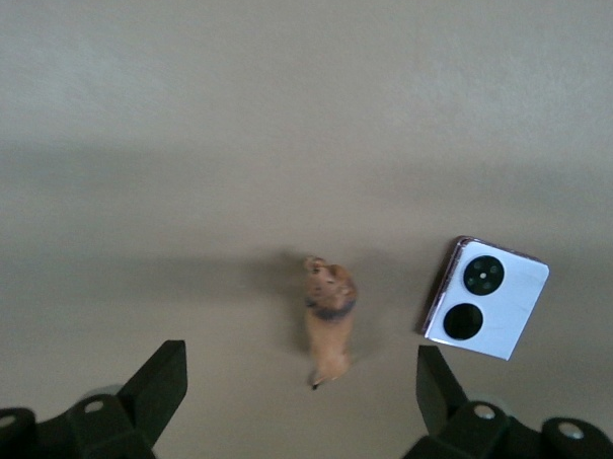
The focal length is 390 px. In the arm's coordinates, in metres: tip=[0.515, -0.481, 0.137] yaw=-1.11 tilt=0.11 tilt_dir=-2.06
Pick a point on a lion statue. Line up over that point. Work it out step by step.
Lion statue: pixel (329, 322)
Going straight down, the gripper lands at: (302, 271)
Error right in the picture ≈ 0.017 m
Error up in the picture ≈ -0.015 m
Picture right, in the arm's axes = (cos(yaw), sin(yaw)) = (cos(-1.11), sin(-1.11)) = (0.445, -0.896)
Picture up, in the arm's axes = (-sin(yaw), cos(yaw)) = (0.896, 0.445)
Move = error right × picture right + error up × picture up = 0.017 × (0.445, -0.896) + (-0.015) × (0.896, 0.445) = (-0.006, -0.022) m
Goal = tip + move = (0.515, -0.481) + (-0.006, -0.022) = (0.509, -0.503) m
Distance to move = √((-0.006)² + (-0.022)²) = 0.023 m
Lined up before moving (within 0.02 m)? 0.023 ≥ 0.02, so no
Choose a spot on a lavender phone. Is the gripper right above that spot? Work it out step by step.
Lavender phone: pixel (487, 300)
Going straight down, the gripper lands at: (302, 271)
Error right in the picture ≈ 0.139 m
Error up in the picture ≈ -0.023 m
Picture right, in the arm's axes = (cos(yaw), sin(yaw)) = (cos(-1.11), sin(-1.11)) = (0.445, -0.896)
Picture up, in the arm's axes = (-sin(yaw), cos(yaw)) = (0.896, 0.445)
Move = error right × picture right + error up × picture up = 0.139 × (0.445, -0.896) + (-0.023) × (0.896, 0.445) = (0.041, -0.135) m
Goal = tip + move = (0.515, -0.481) + (0.041, -0.135) = (0.556, -0.616) m
Distance to move = √(0.041² + (-0.135)²) = 0.141 m
Lined up (within 0.02 m)? 0.141 ≥ 0.02, so no
